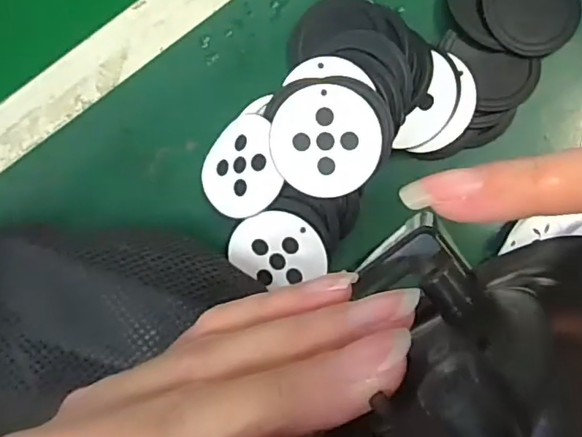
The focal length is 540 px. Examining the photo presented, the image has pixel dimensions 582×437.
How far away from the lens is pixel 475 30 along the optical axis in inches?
12.27

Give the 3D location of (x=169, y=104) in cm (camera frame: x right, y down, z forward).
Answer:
(-7.7, -7.4, 36.0)

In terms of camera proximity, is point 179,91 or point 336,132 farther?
point 179,91

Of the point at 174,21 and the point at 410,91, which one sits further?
the point at 174,21

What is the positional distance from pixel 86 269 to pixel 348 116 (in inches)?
6.43

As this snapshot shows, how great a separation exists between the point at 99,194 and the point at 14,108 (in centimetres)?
8.3

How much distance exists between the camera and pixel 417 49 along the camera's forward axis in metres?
0.309

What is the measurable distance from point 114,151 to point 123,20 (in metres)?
0.086

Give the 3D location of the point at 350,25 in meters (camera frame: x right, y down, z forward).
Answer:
(0.035, -0.115, 0.317)

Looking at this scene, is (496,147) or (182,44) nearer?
(182,44)

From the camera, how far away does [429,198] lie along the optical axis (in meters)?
0.095

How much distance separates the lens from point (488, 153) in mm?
537

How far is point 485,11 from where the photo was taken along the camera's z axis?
1.019 feet

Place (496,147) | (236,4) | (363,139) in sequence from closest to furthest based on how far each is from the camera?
(363,139) → (236,4) → (496,147)

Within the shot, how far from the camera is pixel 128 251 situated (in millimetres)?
314

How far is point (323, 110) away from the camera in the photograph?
0.302 metres

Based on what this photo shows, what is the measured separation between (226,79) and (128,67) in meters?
0.065

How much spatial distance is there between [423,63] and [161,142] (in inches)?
6.76

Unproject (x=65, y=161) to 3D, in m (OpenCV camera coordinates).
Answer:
(-0.144, -0.038, 0.371)

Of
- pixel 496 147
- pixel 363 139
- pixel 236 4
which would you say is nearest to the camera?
pixel 363 139

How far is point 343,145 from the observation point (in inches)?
11.92

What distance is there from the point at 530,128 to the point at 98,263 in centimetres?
41.2

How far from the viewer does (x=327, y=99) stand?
11.86 inches
